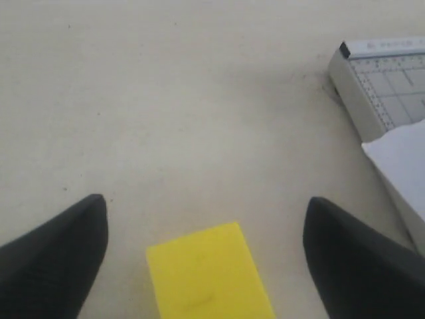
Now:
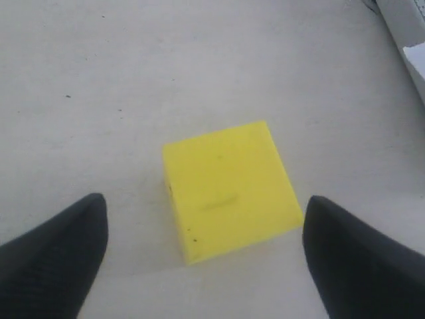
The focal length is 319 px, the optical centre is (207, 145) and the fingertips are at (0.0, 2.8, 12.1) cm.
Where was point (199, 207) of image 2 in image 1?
[179, 308]
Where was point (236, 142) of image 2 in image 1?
[213, 243]
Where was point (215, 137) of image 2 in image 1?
[194, 239]
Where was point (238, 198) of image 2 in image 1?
[215, 298]
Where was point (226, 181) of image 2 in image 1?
[204, 281]
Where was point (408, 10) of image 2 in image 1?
[365, 107]
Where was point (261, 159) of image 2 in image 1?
[234, 260]
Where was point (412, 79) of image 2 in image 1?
[375, 168]
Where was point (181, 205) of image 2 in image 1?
[163, 307]
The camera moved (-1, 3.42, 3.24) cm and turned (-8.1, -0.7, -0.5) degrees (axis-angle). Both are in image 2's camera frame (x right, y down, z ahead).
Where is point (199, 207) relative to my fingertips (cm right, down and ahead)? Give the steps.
In image 1: (179, 308)
Lens distortion: small
With the camera's turn undone = (179, 308) rotated by (8.1, 0.7, 0.5) degrees = (183, 254)
Disparity in y = 254 − 207 = 47 px
Pixels from centre = 254 − 145 = 109 px
Depth = (focal length × move down − pixels from centre × move ahead) / disparity = (319 × 3.42 − 109 × 3.24) / 47 = (1090.98 − 353.16) / 47 = 737.82 / 47 = 15.7 cm
Right of the camera = (x − centre x) × depth / focal length = (199 − 207) × 15.7 / 319 = -0.4 cm
Down from the camera = (y − centre y) × depth / focal length = (207 − 145) × 15.7 / 319 = 3.1 cm
Offset = (right, down, depth) − fingertips = (-0.4, 3.1, 15.7) − (0.0, 2.8, 12.1) = (-0.4, 0.3, 3.6) cm
Between the fingers? no
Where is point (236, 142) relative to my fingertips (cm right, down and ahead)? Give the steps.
In image 1: (213, 243)
Lens distortion: small
With the camera's turn undone = (213, 243) rotated by (8.1, 0.7, 0.5) degrees = (216, 195)
Disparity in y = 195 − 142 = 53 px
Pixels from centre = 195 − 145 = 50 px
Depth = (focal length × move down − pixels from centre × move ahead) / disparity = (319 × 3.42 − 50 × 3.24) / 53 = (1090.98 − 162) / 53 = 928.98 / 53 = 17.5 cm
Right of the camera = (x − centre x) × depth / focal length = (236 − 207) × 17.5 / 319 = 1.6 cm
Down from the camera = (y − centre y) × depth / focal length = (142 − 145) × 17.5 / 319 = -0.2 cm
Offset = (right, down, depth) − fingertips = (1.6, -0.2, 17.5) − (0.0, 2.8, 12.1) = (1.6, -3.0, 5.4) cm
Between the fingers? no
